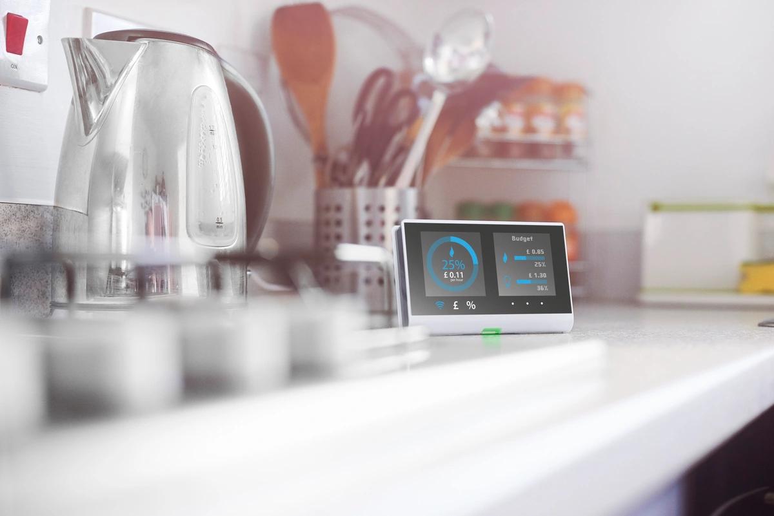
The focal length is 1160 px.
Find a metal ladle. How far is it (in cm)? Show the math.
Position in the image: (450, 73)
Endpoints: (399, 187), (476, 9)
Span in the image = √((476 - 399)² + (187 - 9)²) = 194 px
Actual span ≈ 22.3 cm
Distance from the camera = focal length · actual span / span in the image = 1160 · 22.3 / 194 = 133.3 cm
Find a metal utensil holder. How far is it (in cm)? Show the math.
Position in the image: (359, 229)
Endpoints: (351, 293), (367, 187)
Span in the image = √((367 - 351)² + (293 - 187)²) = 107 px
Actual span ≈ 11.7 cm
Distance from the camera = focal length · actual span / span in the image = 1160 · 11.7 / 107 = 126.8 cm
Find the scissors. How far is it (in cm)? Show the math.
Position in the image: (378, 120)
Endpoints: (357, 182), (394, 73)
Span in the image = √((394 - 357)² + (182 - 73)²) = 115 px
Actual span ≈ 13.2 cm
Distance from the camera = focal length · actual span / span in the image = 1160 · 13.2 / 115 = 133.1 cm
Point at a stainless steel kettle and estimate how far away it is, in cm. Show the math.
Position in the image: (158, 167)
Endpoints: (154, 294), (163, 32)
Span in the image = √((163 - 154)² + (294 - 32)²) = 262 px
Actual span ≈ 21.2 cm
Distance from the camera = focal length · actual span / span in the image = 1160 · 21.2 / 262 = 93.9 cm
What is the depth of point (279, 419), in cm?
65.2
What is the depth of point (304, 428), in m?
0.65
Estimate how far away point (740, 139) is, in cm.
162.1
